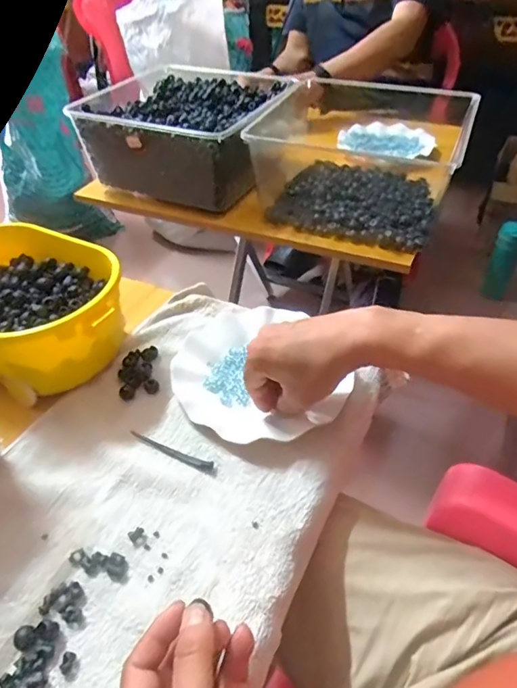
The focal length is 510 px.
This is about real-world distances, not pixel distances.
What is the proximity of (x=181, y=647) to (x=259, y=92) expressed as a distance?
0.89m

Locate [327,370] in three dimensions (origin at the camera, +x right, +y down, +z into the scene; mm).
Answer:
(59, 22, 427)

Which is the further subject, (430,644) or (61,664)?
(430,644)

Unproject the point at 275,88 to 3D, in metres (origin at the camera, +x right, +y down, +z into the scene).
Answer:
(0.030, -0.458, 0.908)

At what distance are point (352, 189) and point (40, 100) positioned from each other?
3.338 ft

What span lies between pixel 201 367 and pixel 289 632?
0.878ft

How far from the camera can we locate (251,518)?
42.2cm

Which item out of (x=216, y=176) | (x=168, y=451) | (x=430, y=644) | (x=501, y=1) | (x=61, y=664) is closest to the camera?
(x=61, y=664)

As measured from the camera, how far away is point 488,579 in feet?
1.36

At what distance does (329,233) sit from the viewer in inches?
30.55

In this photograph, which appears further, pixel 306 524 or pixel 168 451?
pixel 168 451

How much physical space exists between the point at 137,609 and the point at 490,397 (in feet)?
1.05

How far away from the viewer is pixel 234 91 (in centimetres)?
92.3

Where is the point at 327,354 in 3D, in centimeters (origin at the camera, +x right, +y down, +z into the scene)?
(5.7, 0.9, 42.1)

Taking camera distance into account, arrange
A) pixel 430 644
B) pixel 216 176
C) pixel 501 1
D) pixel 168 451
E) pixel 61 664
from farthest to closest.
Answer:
1. pixel 501 1
2. pixel 216 176
3. pixel 168 451
4. pixel 430 644
5. pixel 61 664

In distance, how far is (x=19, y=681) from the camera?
338mm

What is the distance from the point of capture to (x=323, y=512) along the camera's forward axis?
1.443ft

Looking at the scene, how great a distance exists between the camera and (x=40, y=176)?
1561mm

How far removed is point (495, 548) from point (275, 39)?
170.7cm

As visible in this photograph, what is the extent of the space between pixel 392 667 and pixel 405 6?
1.29m

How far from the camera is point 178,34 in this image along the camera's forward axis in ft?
4.35

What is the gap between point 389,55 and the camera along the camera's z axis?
1200mm
